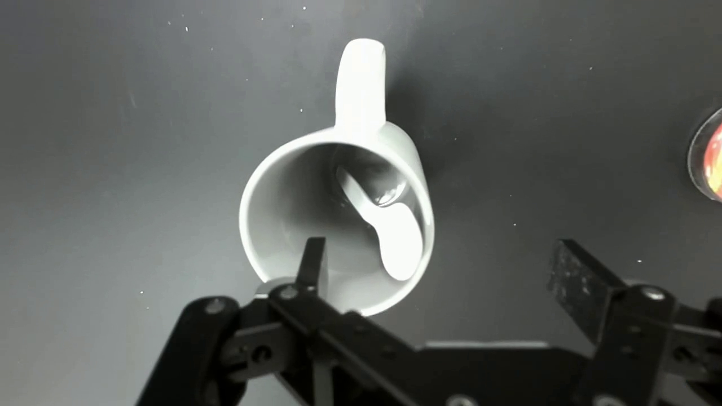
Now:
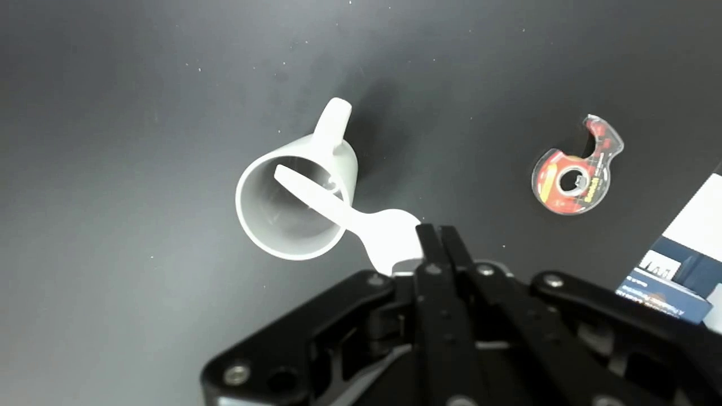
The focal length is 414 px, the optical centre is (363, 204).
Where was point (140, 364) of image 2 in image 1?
out of view
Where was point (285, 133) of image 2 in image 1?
[310, 112]
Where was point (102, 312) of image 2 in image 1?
[86, 362]
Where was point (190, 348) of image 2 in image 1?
out of view
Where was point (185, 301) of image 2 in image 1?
hidden
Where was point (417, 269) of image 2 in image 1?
on the gripper
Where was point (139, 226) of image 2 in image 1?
[123, 251]
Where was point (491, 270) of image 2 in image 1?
on the gripper
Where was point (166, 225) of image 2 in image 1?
[157, 248]
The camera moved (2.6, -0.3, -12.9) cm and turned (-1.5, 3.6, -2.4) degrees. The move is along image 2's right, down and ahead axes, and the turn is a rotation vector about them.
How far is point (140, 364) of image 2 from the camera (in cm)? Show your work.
Same point in image 1: out of view, so can't triangulate
Depth ≈ 54.3 cm
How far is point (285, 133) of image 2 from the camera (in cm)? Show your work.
Same point in image 1: (310, 112)
Lens distortion: small
Without the rotation = (310, 112) rotated by (1.5, -3.6, 2.4) degrees = (287, 97)
Shift in y = 97 − 133 = -36 px
Pixels from centre = 97 − 204 = -107 px
Depth = (focal length × move down − pixels from centre × move ahead) / shift = (414 × (-0.3) − (-107) × (-12.9)) / (-36) = (-124.2 − 1380.3) / (-36) = -1504.5 / (-36) = 41.8 cm
